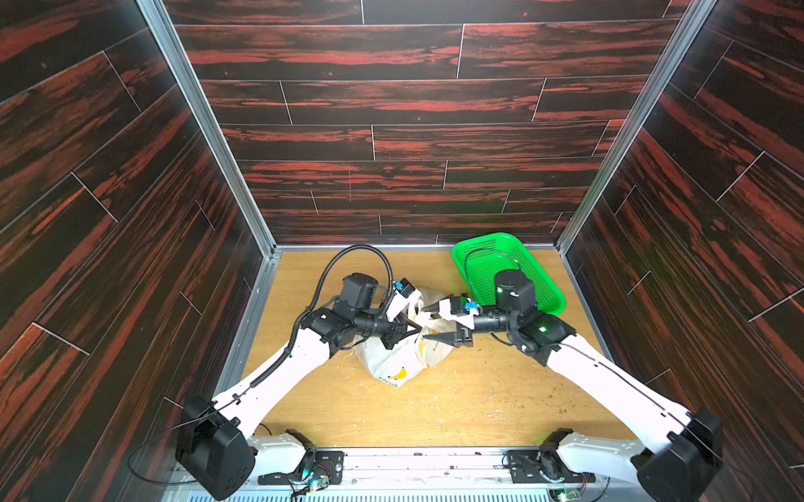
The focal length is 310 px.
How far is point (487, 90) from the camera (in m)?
0.797
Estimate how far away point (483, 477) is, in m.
0.738
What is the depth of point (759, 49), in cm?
57.3
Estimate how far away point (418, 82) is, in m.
0.786
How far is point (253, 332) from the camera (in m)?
1.016
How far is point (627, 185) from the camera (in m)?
0.908
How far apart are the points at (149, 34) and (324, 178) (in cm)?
49.9
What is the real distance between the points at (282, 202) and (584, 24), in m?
0.977
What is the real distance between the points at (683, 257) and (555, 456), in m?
0.548
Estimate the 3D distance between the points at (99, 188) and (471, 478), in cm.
98.7
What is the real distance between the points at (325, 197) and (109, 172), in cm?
56.8
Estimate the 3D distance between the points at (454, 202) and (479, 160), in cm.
16.9
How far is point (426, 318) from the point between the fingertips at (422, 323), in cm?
1.4
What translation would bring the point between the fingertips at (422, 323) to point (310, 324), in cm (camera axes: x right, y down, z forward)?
-20.8, -1.4, -11.2
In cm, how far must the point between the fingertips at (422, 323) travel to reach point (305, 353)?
25.8
